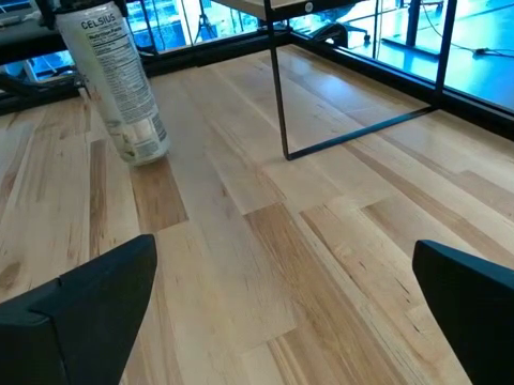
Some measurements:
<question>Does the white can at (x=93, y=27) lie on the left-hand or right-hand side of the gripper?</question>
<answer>Left</answer>
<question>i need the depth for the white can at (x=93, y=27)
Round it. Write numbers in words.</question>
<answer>Twenty-nine centimetres</answer>
